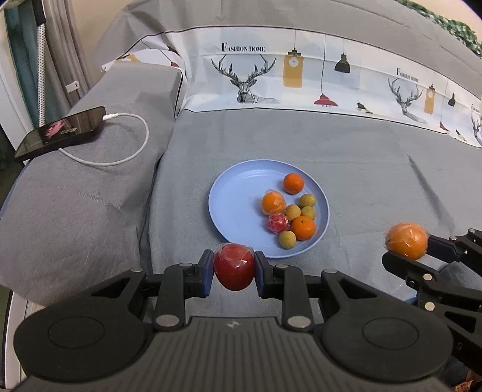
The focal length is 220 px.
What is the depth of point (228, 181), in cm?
39.4
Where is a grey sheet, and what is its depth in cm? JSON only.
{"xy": [382, 175], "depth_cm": 43.2}
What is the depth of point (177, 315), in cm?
6.3
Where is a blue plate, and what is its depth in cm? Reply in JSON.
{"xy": [236, 194], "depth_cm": 38.4}
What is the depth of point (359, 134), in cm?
52.3
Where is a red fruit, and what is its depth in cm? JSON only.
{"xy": [233, 263], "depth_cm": 13.0}
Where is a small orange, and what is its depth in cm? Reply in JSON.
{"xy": [303, 226], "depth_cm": 32.2}
